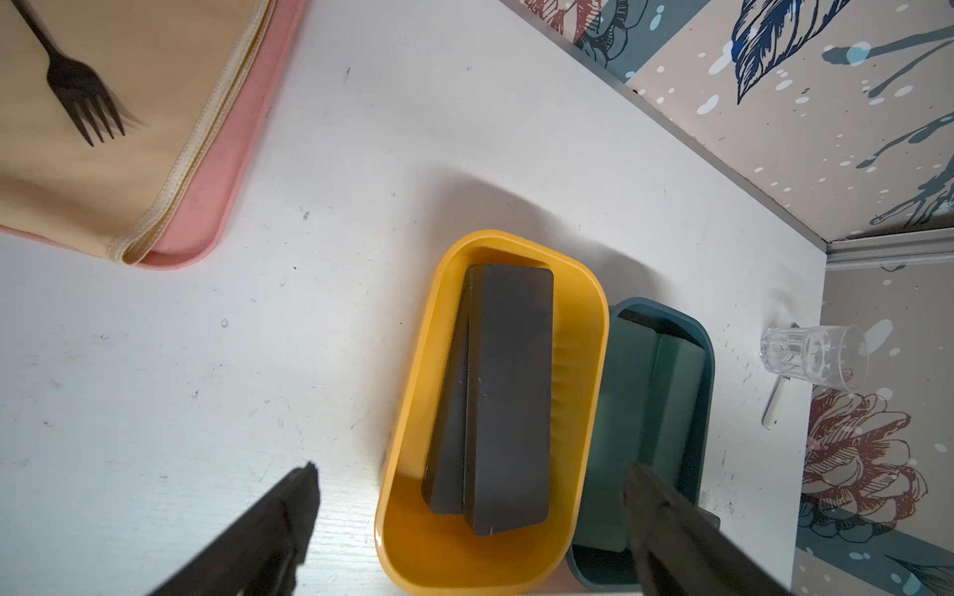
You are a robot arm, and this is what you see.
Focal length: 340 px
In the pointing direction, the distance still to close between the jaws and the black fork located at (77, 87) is 7 in.
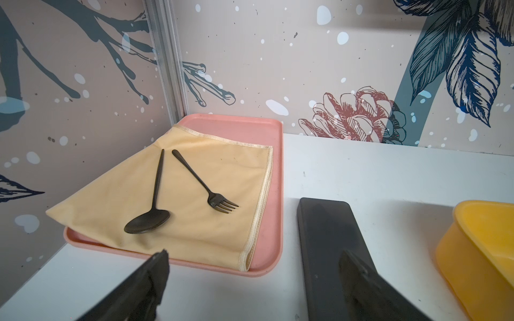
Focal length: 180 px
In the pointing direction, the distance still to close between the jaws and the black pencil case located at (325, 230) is 4 in.
